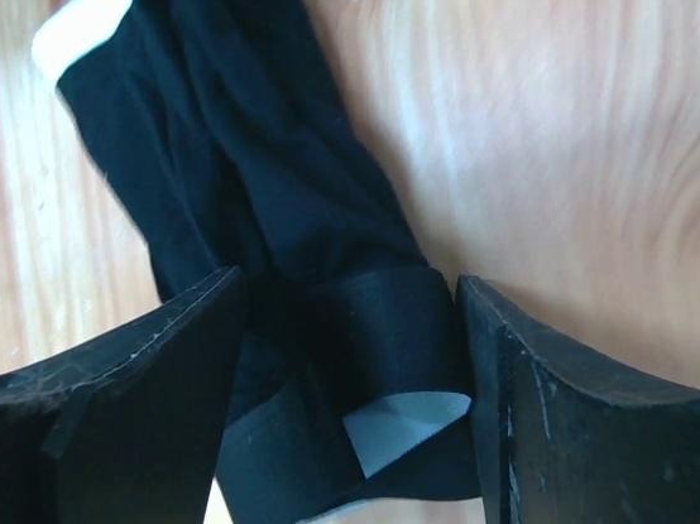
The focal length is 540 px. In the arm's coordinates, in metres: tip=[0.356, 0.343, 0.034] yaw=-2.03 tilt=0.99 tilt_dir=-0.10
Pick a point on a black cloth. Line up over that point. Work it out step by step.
Black cloth: pixel (252, 186)
Spot straight below the gripper: (349, 283)
Offset right in the image ≈ -0.029 m
Offset up in the image ≈ 0.027 m
Image right, in the arm's axes = (cos(yaw), sin(yaw)) = (cos(-2.03), sin(-2.03)) = (-0.443, -0.896)
Image up, in the arm's axes = (-sin(yaw), cos(yaw)) = (0.896, -0.443)
Move = offset right × image right + offset up × image up = -0.029 × (-0.443, -0.896) + 0.027 × (0.896, -0.443) = (0.037, 0.014) m
Goal = tip + move = (0.356, 0.343) + (0.037, 0.014) = (0.393, 0.357) m
Distance to move = √(0.037² + 0.014²) = 0.040 m
Lined up before moving (within 0.02 m)? 0.040 ≥ 0.02, so no
